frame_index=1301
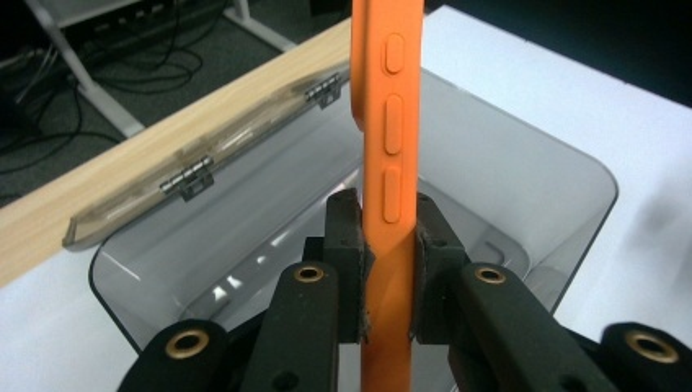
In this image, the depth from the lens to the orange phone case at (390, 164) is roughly 8.2 centimeters.
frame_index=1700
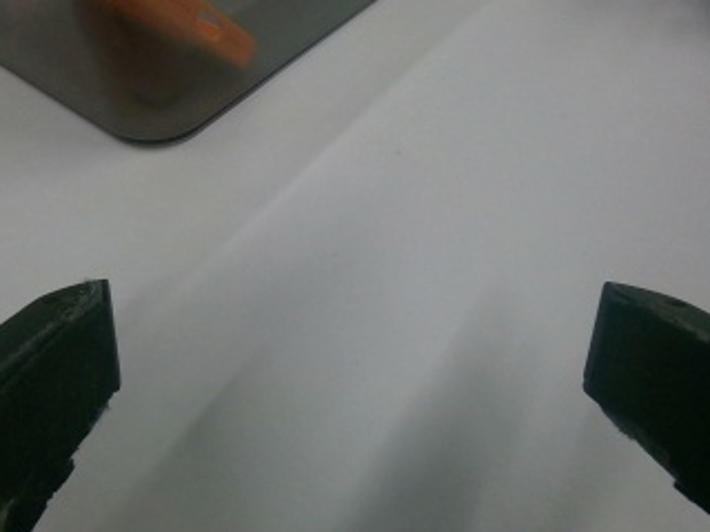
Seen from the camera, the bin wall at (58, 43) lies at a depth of 14.3 centimeters.
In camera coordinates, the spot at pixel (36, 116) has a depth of 16.8 centimeters.
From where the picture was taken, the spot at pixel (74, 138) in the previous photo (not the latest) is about 131.7 centimeters away.
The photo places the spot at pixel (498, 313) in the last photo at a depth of 14.7 centimeters.
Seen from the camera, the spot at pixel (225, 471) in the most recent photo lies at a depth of 11.2 centimeters.
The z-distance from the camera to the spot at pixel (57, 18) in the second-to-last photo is 121.6 centimeters.
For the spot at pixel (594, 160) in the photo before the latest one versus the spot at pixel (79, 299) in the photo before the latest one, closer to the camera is the spot at pixel (594, 160) in the photo before the latest one.
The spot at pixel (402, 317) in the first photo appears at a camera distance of 8.4 centimeters.
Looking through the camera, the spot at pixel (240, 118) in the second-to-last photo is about 38.6 centimeters away.
